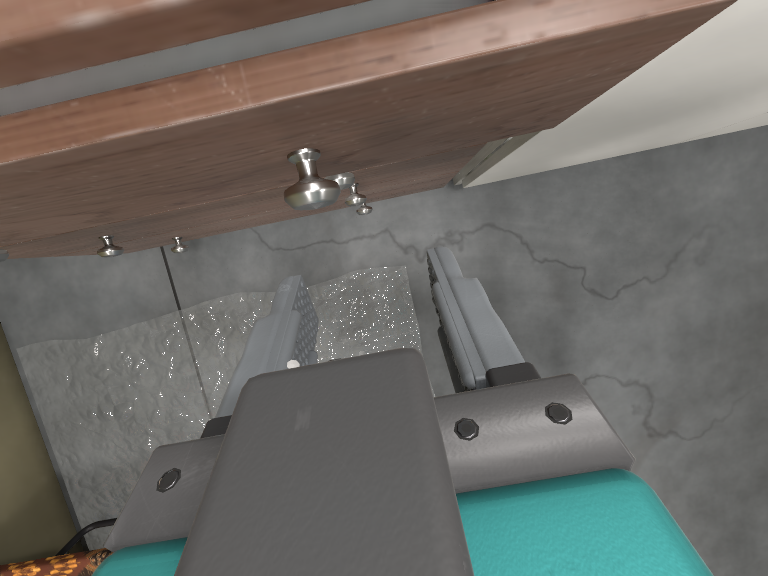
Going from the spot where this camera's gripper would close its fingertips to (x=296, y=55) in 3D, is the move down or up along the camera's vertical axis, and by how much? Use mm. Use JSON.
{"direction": "up", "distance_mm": 88}

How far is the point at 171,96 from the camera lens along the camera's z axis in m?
0.130

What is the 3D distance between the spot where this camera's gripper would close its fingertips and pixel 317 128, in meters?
0.083

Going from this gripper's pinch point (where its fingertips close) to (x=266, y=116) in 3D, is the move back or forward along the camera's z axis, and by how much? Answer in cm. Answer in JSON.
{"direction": "back", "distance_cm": 1.8}

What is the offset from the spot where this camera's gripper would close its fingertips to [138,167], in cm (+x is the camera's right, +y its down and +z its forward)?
(-11.7, -6.0, 1.0)

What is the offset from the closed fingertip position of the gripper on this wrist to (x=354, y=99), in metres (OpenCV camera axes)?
(-0.006, -0.079, -0.017)

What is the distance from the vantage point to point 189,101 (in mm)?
130

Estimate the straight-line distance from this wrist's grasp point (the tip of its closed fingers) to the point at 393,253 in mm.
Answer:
715

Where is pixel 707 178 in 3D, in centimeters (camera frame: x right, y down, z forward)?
(80.0, -27.1, 82.6)

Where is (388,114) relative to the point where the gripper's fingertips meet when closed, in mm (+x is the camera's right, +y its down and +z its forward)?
(9, -85, 7)

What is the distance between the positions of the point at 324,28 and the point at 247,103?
0.145m

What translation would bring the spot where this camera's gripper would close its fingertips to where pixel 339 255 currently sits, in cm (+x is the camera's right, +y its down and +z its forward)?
(-10.9, -8.4, 71.2)

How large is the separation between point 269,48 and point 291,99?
14.3 cm

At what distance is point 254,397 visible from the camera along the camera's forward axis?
5.3cm

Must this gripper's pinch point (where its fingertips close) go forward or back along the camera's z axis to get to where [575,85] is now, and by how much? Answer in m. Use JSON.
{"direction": "forward", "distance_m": 0.020}

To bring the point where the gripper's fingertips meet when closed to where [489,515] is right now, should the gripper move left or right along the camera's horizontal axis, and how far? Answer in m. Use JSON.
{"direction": "right", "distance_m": 0.023}

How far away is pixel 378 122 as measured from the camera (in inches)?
6.84

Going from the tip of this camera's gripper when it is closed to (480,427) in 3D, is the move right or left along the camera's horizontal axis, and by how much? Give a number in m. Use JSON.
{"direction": "right", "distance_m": 0.025}

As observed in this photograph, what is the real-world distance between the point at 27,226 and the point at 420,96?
0.287m

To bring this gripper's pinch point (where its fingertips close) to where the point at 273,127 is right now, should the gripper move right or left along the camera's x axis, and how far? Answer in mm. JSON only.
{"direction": "left", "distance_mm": 44}
